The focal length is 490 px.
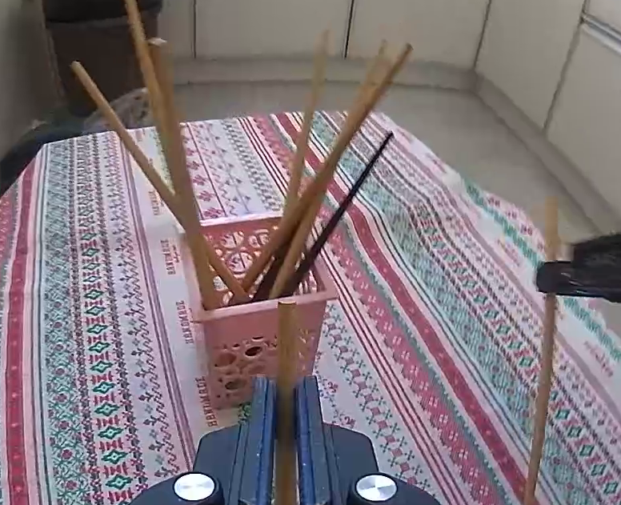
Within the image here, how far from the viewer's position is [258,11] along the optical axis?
3.802 feet

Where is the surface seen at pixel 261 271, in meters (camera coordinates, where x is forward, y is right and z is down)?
(0.303, -0.030, 0.012)

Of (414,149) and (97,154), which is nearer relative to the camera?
(97,154)

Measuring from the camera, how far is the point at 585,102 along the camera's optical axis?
93.9 centimetres

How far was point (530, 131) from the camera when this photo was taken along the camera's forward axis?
3.879 feet

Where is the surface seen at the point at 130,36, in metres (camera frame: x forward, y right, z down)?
(0.881, -0.358, -0.440)

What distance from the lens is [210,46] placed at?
1.20 metres

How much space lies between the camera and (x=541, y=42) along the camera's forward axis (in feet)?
3.45

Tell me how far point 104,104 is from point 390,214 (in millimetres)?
298

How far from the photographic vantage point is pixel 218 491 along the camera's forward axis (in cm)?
7.1

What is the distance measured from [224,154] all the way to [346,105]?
2.652ft

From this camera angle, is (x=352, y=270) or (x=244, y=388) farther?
(x=352, y=270)

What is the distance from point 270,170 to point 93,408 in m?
0.31

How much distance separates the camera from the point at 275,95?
1.26 metres

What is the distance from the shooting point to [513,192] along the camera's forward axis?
1.05 m

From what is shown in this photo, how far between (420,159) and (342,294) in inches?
9.38

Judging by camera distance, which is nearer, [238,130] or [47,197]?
[47,197]
